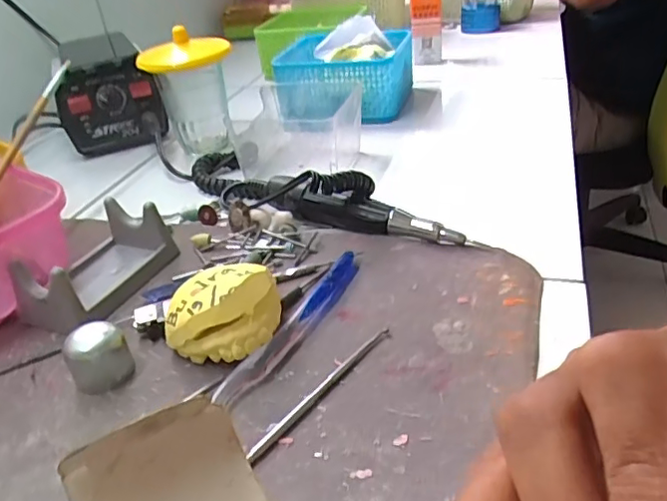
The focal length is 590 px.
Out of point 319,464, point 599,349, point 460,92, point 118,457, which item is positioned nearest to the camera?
point 599,349

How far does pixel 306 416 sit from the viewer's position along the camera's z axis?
274 millimetres

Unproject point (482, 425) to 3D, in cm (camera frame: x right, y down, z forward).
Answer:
(6.6, 7.8, 25.9)

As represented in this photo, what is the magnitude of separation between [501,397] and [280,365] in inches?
4.40

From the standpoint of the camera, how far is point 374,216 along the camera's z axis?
40.1 cm

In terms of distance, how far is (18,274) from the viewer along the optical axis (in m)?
0.350

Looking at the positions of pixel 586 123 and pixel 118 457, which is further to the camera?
pixel 586 123

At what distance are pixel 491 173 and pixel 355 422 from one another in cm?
61.4

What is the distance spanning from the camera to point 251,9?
3.617 ft

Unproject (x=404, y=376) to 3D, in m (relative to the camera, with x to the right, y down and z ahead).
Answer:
(0.035, 0.062, 0.290)

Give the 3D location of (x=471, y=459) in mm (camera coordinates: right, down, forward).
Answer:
(58, 88, 246)

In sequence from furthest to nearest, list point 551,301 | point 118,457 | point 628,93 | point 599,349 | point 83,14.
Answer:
point 628,93
point 83,14
point 551,301
point 118,457
point 599,349

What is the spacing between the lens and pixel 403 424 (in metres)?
0.264

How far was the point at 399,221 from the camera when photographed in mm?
398

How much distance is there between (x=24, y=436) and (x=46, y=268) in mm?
139

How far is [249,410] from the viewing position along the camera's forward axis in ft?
0.926

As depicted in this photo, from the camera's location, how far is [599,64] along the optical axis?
1101 millimetres

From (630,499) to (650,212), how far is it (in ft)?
6.129

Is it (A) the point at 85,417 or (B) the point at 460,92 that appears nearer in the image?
(A) the point at 85,417

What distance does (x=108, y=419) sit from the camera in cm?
28.9

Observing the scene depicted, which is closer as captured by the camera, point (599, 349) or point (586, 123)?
point (599, 349)

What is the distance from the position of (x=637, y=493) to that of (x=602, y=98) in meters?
1.214

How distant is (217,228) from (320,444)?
22.7 cm
